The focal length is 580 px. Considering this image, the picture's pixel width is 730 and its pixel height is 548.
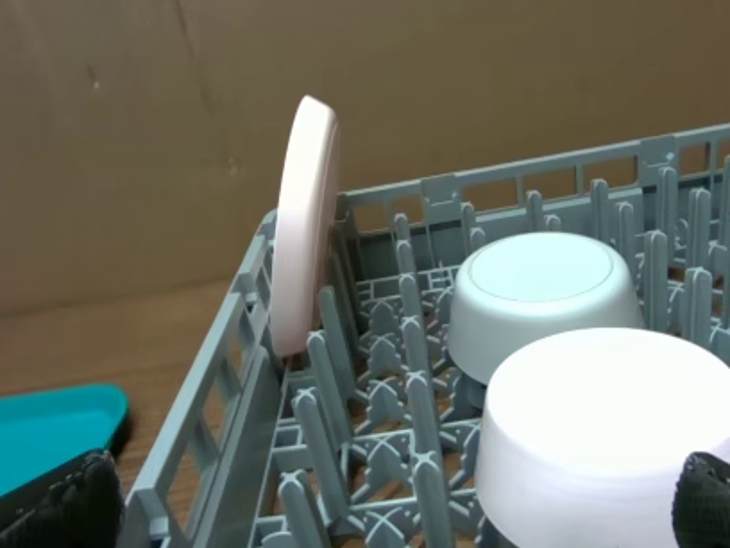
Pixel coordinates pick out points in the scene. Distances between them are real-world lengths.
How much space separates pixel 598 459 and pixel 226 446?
189mm

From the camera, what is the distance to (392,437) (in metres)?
0.325

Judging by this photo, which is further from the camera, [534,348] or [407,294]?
[407,294]

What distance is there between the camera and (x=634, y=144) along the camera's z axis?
467 mm

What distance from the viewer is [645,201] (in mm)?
483

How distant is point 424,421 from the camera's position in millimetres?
270

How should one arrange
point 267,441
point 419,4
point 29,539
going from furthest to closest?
point 419,4
point 267,441
point 29,539

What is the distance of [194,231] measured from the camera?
637mm

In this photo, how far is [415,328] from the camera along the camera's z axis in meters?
0.310

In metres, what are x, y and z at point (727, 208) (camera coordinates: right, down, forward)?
(0.291, -0.052, 0.448)

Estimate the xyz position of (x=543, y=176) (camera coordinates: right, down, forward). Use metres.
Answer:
(0.154, -0.084, 0.491)

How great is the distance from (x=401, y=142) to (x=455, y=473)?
36.2 cm

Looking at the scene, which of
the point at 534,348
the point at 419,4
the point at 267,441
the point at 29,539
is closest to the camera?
the point at 29,539

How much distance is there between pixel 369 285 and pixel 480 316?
0.724ft

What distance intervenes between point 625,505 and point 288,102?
0.483 meters

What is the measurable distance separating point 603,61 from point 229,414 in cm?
47.1

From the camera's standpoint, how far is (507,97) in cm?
56.3

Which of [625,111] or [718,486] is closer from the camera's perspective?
[718,486]

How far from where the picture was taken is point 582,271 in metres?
0.313

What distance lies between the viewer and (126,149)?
0.599 m

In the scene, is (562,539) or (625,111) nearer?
(562,539)

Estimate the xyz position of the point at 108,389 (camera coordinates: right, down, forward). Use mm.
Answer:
(-198, 90, 461)

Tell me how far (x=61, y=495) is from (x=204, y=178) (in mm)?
558
